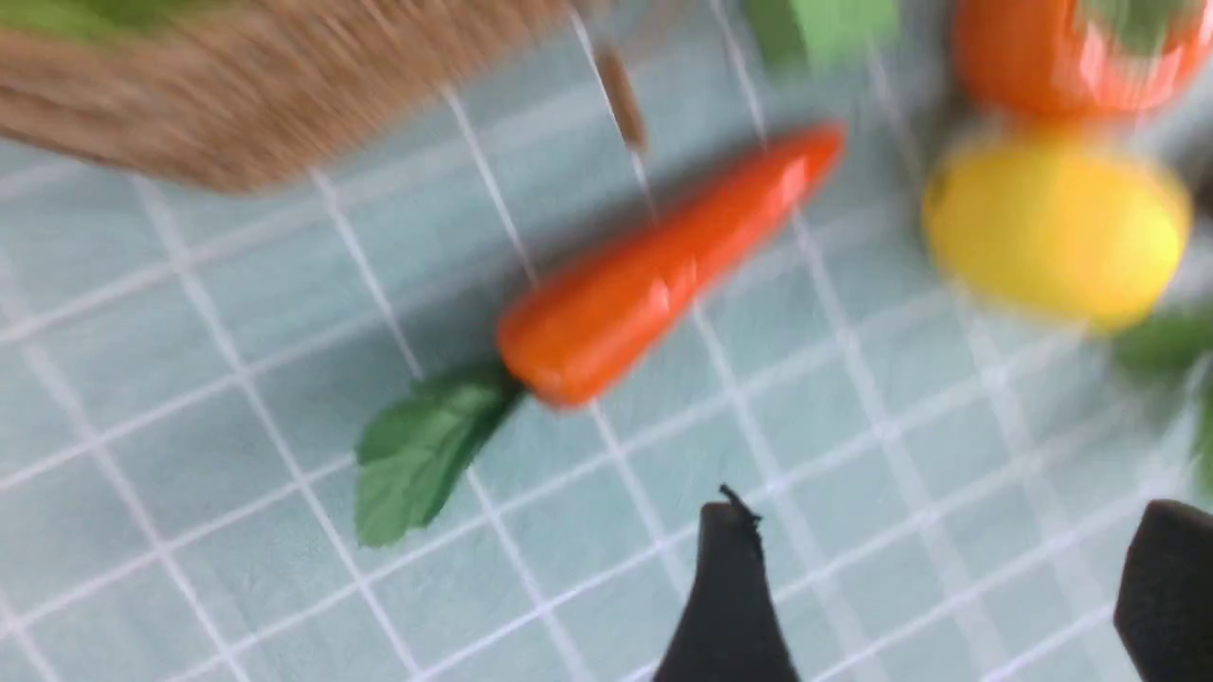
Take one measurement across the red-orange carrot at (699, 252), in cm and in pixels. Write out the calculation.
True size ≈ 12.9 cm
Endpoints: (514, 376), (837, 161)
Size in pixels = sqrt((837 - 514)^2 + (376 - 161)^2) = 388 px
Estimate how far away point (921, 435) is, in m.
0.317
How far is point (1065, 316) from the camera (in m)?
0.274
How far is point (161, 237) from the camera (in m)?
0.264
